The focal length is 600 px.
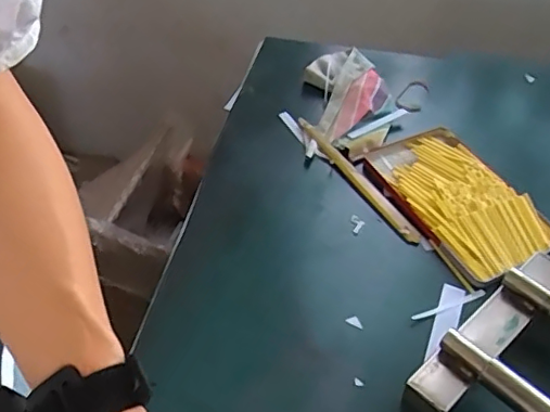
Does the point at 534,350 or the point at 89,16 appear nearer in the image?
the point at 534,350

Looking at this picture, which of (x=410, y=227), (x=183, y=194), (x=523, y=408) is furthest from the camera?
(x=183, y=194)

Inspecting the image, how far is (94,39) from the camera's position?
1685mm

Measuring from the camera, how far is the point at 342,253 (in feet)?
1.965

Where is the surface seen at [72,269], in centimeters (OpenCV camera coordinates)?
(-9.8, 3.1, 29.2)

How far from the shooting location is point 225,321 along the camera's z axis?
52.5 cm

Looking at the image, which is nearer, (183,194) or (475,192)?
(475,192)

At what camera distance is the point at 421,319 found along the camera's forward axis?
21.10 inches

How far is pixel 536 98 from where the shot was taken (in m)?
0.813

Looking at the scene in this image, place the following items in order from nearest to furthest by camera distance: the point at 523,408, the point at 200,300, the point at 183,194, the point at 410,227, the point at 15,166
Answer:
the point at 15,166 < the point at 523,408 < the point at 200,300 < the point at 410,227 < the point at 183,194

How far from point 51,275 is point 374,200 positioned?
0.409 meters

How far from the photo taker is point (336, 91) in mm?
736

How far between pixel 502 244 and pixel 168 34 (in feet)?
4.500

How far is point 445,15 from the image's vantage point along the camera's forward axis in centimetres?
144.5

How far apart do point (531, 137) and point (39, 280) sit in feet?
2.506

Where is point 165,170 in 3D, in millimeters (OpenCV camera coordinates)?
(-242, -78, 1332)

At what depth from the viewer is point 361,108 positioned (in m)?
0.716

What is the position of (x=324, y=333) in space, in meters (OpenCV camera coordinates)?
(0.044, 0.112, 0.529)

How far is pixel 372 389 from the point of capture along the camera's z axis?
1.624 feet

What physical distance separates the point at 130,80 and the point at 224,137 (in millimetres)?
1044

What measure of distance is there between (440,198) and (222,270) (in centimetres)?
23.7

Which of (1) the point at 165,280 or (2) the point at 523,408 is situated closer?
(2) the point at 523,408

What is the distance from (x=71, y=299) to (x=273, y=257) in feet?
1.049
